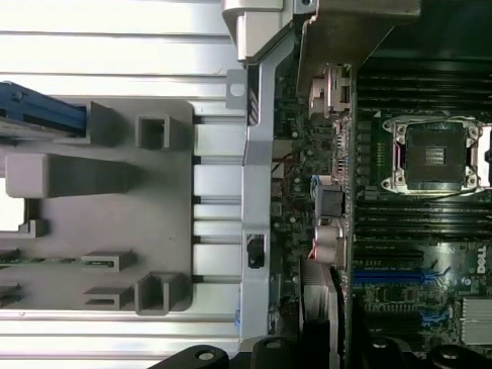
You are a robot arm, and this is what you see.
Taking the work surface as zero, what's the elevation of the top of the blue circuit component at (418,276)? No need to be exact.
2 centimeters
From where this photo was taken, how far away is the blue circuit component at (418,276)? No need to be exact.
38 centimeters
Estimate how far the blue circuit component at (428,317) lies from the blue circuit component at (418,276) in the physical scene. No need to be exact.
4 centimeters
